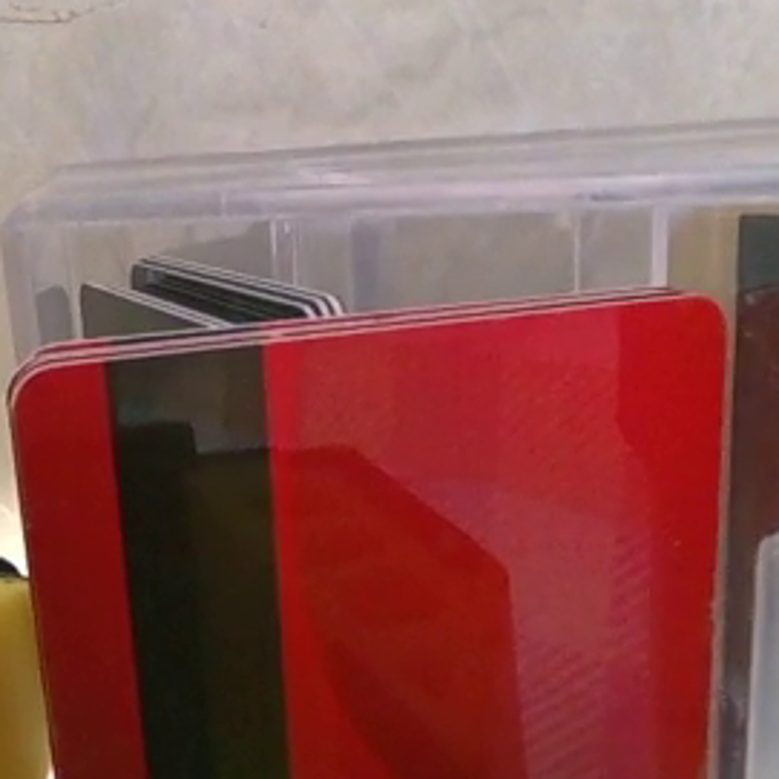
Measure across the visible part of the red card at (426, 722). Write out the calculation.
True span ≈ 5.3 cm
Edge pixels: (54, 752), (707, 700)
Span in the image = √((707 - 54)² + (752 - 700)²) = 655 px
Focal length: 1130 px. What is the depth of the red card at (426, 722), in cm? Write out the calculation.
Distance from the camera = focal length × true span / span in the image = 1130 × 5.3 / 655 = 9.1 cm
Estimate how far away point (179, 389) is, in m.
0.082
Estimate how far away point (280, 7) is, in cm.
13.2
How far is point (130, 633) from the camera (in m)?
0.086
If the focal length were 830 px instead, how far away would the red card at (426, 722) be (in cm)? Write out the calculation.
Distance from the camera = focal length × true span / span in the image = 830 × 5.3 / 655 = 6.7 cm
